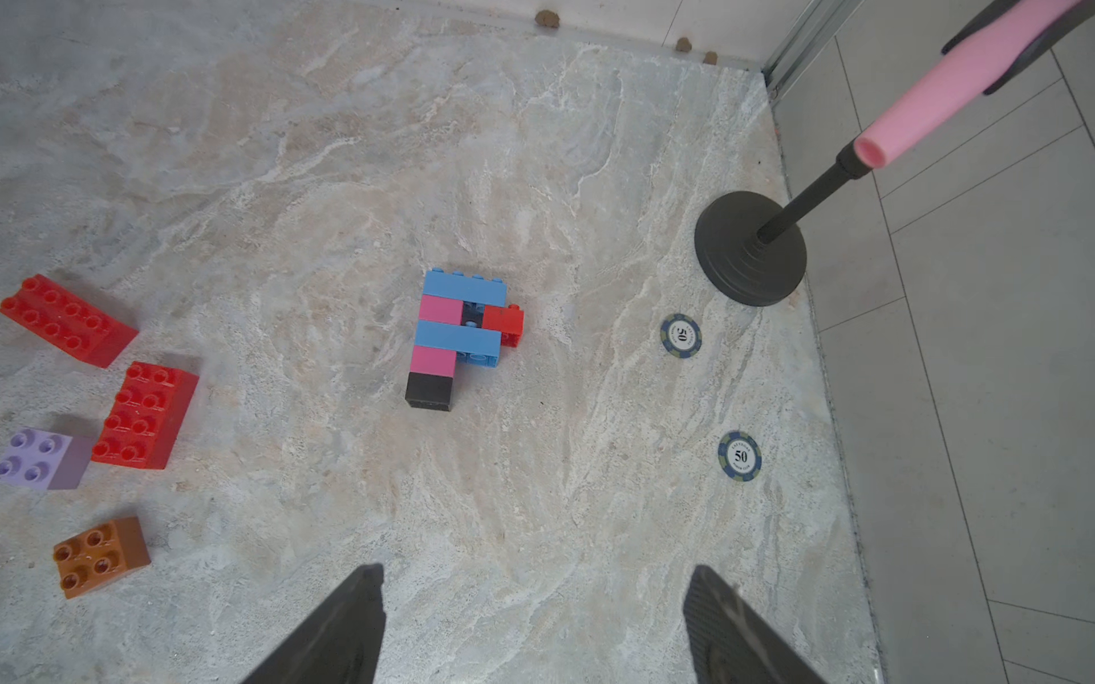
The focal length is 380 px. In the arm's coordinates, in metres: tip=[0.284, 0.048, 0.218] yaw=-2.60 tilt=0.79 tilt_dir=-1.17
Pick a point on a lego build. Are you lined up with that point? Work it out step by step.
Lego build: at (459, 338)
Going straight down, the gripper lands at: (492, 526)
Error right in the picture ≈ -0.031 m
Error up in the picture ≈ 0.126 m
Picture right, in the arm's axes = (cos(yaw), sin(yaw)) = (cos(-2.60), sin(-2.60)) = (-0.857, -0.516)
Picture up, in the arm's axes = (-sin(yaw), cos(yaw)) = (0.516, -0.857)
Move = error right × picture right + error up × picture up = -0.031 × (-0.857, -0.516) + 0.126 × (0.516, -0.857) = (0.092, -0.092) m
New position = tip + move = (0.284, 0.048) + (0.092, -0.092) = (0.376, -0.044) m
Length of the move = √(0.092² + (-0.092)²) = 0.130 m
Lined up (within 0.02 m)? 0.130 ≥ 0.02, so no
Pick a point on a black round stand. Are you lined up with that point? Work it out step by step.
Black round stand: at (749, 248)
Going straight down, the gripper lands at: (492, 526)
Error right in the picture ≈ 0.237 m
Error up in the picture ≈ 0.233 m
Picture right, in the arm's axes = (cos(yaw), sin(yaw)) = (cos(-2.60), sin(-2.60)) = (-0.857, -0.516)
Picture up, in the arm's axes = (-sin(yaw), cos(yaw)) = (0.516, -0.857)
Move = error right × picture right + error up × picture up = 0.237 × (-0.857, -0.516) + 0.233 × (0.516, -0.857) = (-0.083, -0.322) m
New position = tip + move = (0.284, 0.048) + (-0.083, -0.322) = (0.201, -0.274) m
Length of the move = √((-0.083)² + (-0.322)²) = 0.333 m
Lined up (within 0.02 m)? 0.333 ≥ 0.02, so no
